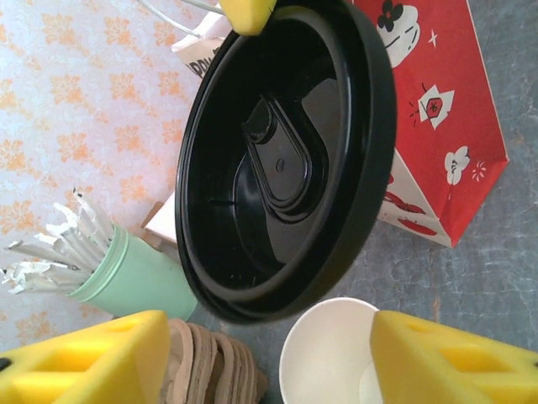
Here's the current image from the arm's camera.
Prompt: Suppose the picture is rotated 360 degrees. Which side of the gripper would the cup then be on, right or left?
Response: left

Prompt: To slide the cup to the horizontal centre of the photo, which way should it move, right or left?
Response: right

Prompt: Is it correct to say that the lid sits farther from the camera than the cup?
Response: no

